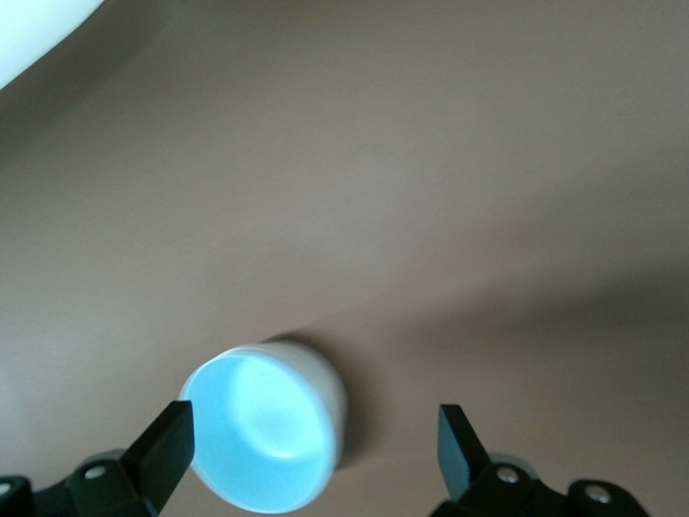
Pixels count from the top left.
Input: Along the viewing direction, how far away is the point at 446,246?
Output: Around 28.9 centimeters.
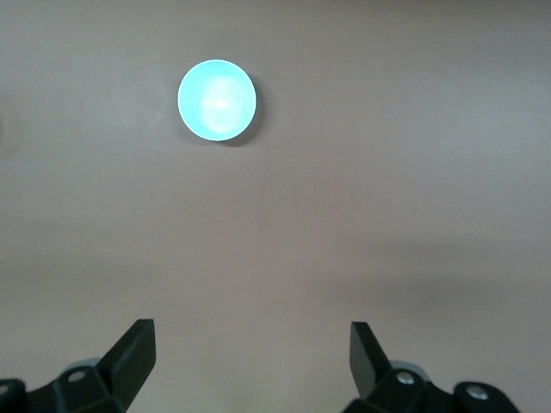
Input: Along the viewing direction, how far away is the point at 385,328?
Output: Around 59.7 centimeters.
